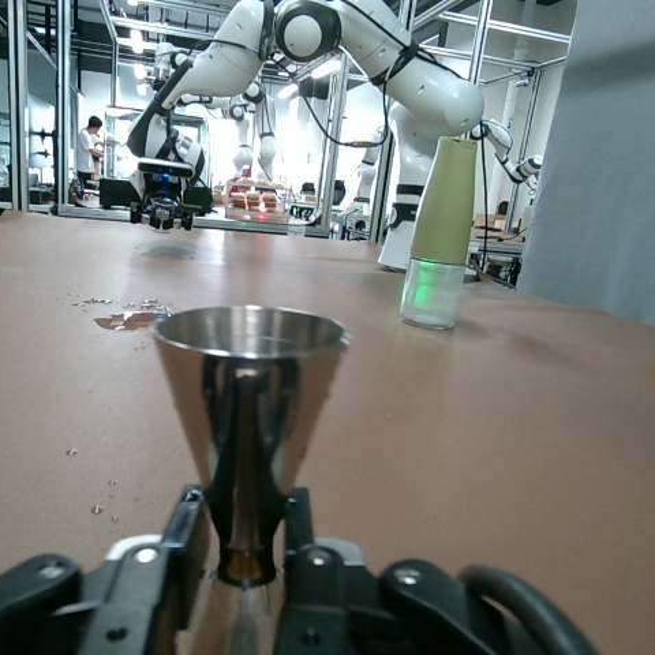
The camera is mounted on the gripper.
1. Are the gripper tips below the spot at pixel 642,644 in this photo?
no
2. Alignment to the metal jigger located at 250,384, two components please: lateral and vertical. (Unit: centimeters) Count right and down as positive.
0.5, -5.7
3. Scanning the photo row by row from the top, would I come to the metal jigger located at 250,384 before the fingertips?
yes
